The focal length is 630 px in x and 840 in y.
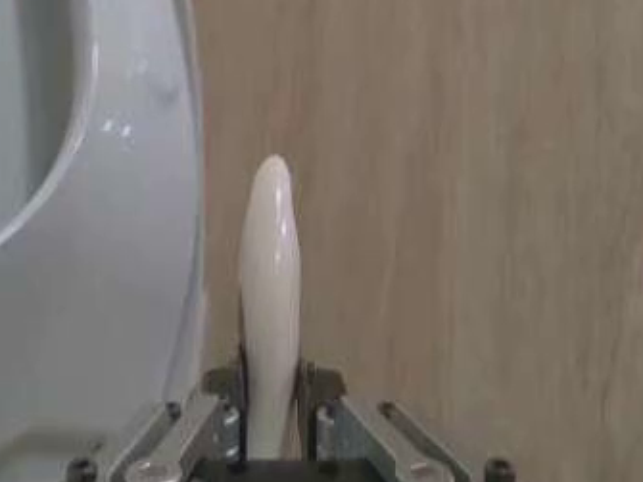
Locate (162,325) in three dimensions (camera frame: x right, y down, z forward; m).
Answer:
(-0.087, 0.034, 0.327)

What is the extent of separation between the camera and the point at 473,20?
24.30 inches

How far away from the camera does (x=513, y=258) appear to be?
0.561m

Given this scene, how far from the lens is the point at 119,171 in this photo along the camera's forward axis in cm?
30.5

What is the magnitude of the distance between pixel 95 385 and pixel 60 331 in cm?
3.0

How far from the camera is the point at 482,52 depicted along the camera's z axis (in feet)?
1.992

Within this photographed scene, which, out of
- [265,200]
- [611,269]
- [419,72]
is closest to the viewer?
[265,200]

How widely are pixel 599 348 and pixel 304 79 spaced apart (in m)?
0.363

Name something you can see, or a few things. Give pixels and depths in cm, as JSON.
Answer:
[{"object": "toilet brush", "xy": [271, 279], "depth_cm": 21.4}]

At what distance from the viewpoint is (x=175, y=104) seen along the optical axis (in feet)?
1.152

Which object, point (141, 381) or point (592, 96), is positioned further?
point (592, 96)

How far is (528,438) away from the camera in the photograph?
1.744 ft

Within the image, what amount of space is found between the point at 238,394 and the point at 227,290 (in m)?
0.511

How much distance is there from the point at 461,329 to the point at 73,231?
0.383 metres

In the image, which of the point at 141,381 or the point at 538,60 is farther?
the point at 538,60

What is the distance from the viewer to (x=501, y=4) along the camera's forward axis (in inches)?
23.87

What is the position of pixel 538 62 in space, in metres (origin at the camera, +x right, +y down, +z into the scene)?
(0.191, -0.121, 0.579)

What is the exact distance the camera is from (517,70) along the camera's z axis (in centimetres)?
58.8
